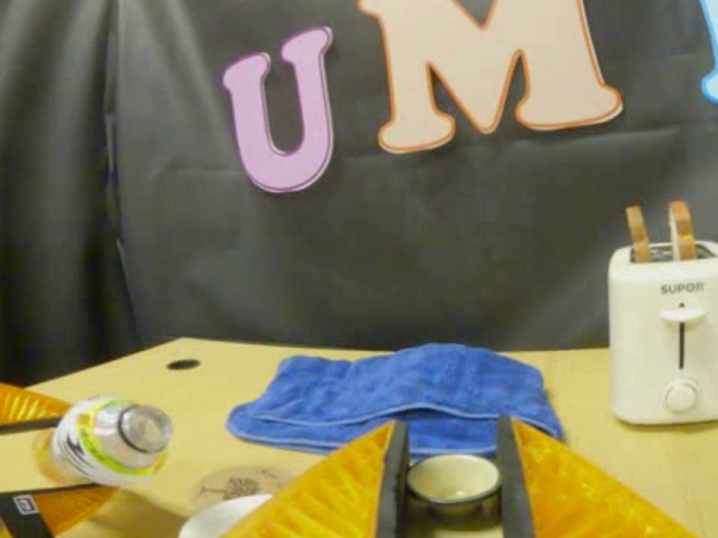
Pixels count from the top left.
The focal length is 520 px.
### distance camera pixel (83, 322)
A) 76.2 centimetres
B) 108.7 centimetres
B

### Need depth of the lid at (453, 484) from the camera.
A) 12.2 centimetres
B) 23.4 centimetres
A

### what is distance of pixel (442, 367) to the camera
A) 32.3 centimetres
B) 52.3 centimetres
B

### How far away does pixel (97, 191) sit from the point where this was shot?
A) 114.5 centimetres
B) 17.9 centimetres
C) 33.2 centimetres
D) 61.6 centimetres
A

### Estimate, in the real 3D scene, the distance from pixel (442, 367) to the lid at (453, 484).
A) 66.6 centimetres
B) 41.0 centimetres
B

